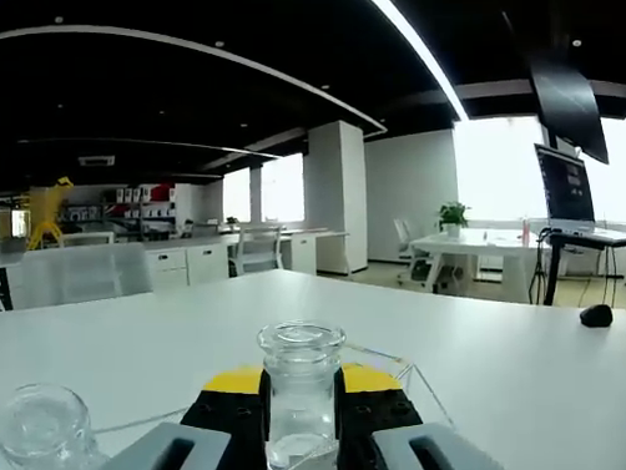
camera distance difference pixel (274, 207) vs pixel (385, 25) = 11.6 ft.
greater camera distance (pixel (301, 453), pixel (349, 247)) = Pixel (349, 247).
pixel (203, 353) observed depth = 1.2 ft.
